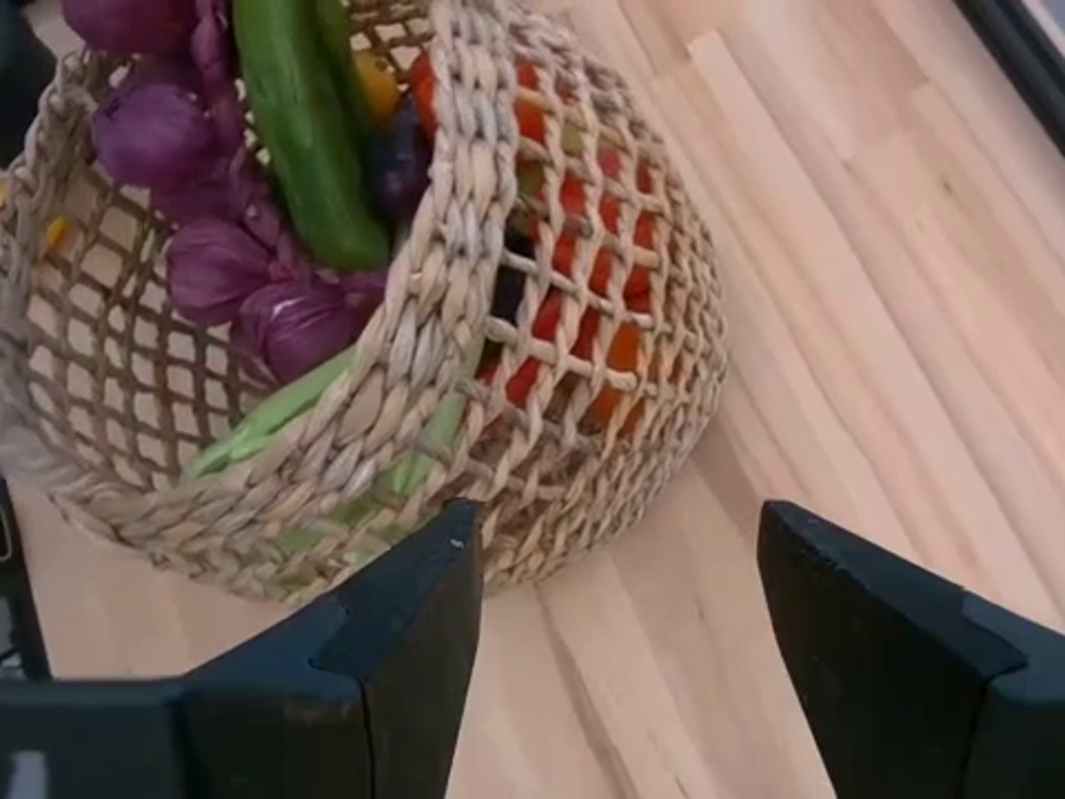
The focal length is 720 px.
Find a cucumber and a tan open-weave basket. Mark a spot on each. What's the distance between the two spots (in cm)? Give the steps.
Cucumber: pixel (293, 98), depth ≈ 31.3 cm
Tan open-weave basket: pixel (112, 389), depth ≈ 37.8 cm
Gap in the image plane ≈ 17.4 cm
Depth gap = 37.8 - 31.3 = 6.5 cm
Total distance = √(gap in the image plane² + depth gap²) = √(17.4² + 6.5²) = 18.6 cm
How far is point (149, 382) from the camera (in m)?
0.402
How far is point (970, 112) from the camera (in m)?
0.434
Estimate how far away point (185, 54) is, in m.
0.305
